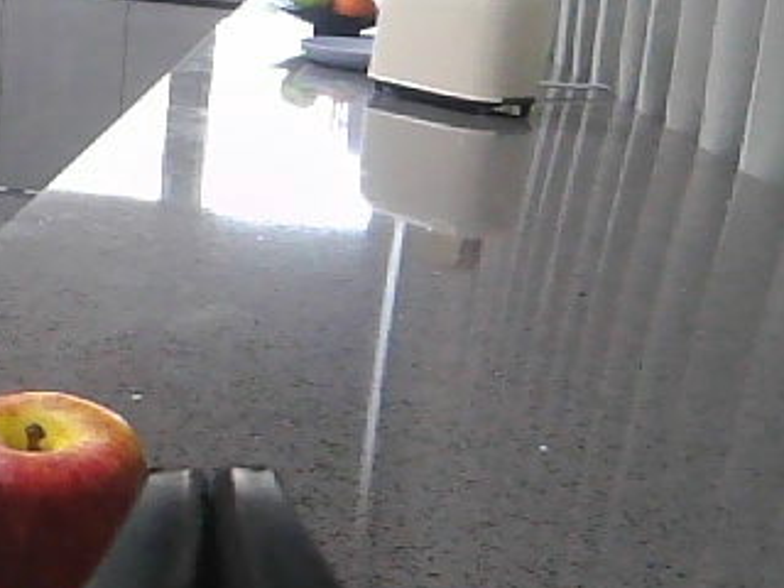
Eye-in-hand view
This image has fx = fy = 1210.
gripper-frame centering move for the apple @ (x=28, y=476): 2 inches to the left / 4 inches down.
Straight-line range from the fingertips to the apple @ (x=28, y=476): 8 inches.
